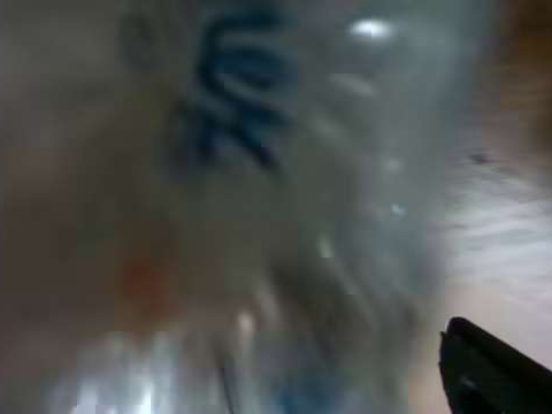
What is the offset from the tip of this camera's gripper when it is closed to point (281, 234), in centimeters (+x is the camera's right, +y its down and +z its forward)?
(-0.3, -2.5, 2.5)

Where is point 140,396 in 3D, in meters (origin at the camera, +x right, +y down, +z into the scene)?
(-0.056, 0.079, 0.157)

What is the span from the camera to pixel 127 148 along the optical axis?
10.4 centimetres

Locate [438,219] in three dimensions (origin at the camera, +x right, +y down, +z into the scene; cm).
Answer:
(5.4, 0.4, 12.0)

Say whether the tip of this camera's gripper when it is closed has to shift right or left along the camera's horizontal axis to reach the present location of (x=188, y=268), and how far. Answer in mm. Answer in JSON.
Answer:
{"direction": "left", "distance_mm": 34}

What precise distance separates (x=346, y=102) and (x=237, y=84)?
0.029 m

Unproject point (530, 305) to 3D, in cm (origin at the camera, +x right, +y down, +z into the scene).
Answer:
(10.2, 4.0, 14.3)

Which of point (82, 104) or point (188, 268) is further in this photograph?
point (188, 268)

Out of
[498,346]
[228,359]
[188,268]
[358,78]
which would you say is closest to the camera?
[498,346]

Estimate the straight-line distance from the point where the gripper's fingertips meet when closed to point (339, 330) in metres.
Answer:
0.055

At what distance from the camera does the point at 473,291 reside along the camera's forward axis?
0.137 metres

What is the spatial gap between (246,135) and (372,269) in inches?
2.55

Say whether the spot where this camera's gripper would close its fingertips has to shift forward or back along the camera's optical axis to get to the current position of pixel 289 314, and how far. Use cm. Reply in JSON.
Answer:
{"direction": "forward", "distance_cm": 4.3}

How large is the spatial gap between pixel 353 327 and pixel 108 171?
4.03 inches

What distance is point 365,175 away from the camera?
11.1 cm

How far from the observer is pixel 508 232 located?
12.4 cm

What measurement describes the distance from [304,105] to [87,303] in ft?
0.322

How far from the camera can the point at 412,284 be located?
0.134 m

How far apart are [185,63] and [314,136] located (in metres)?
0.038

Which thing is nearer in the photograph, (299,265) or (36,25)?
(36,25)

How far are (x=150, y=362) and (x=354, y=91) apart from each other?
4.89 inches

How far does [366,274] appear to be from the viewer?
0.131 meters

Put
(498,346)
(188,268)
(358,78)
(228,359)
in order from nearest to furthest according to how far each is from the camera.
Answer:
(498,346) → (358,78) → (188,268) → (228,359)

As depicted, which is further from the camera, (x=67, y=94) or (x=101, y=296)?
(x=101, y=296)

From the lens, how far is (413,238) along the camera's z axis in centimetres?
12.3

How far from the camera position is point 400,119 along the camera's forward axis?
102 millimetres

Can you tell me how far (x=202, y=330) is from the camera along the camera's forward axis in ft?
0.458
